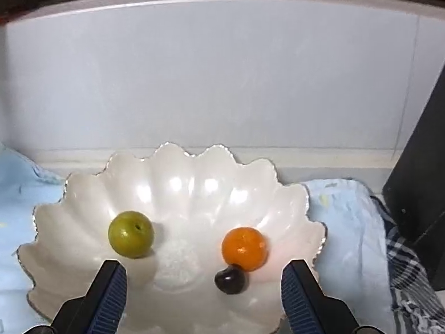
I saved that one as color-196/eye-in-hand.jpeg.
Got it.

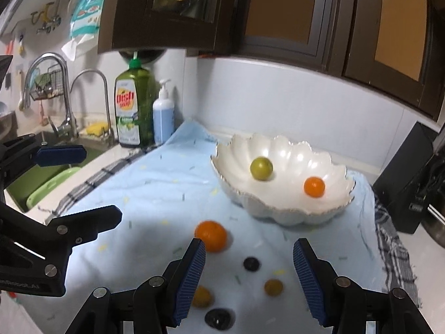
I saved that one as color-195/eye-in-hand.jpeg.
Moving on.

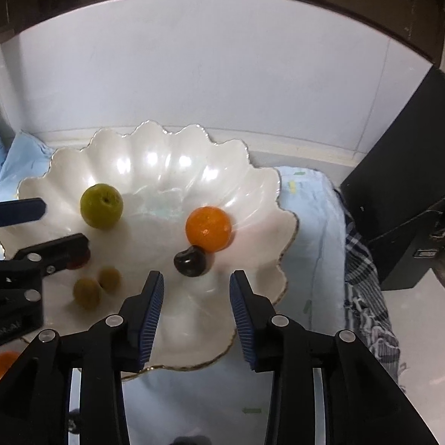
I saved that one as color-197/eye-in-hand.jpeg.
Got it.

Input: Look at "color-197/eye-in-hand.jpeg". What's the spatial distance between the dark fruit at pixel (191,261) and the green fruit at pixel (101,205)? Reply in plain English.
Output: The Euclidean distance from the dark fruit at pixel (191,261) to the green fruit at pixel (101,205) measures 105 mm.
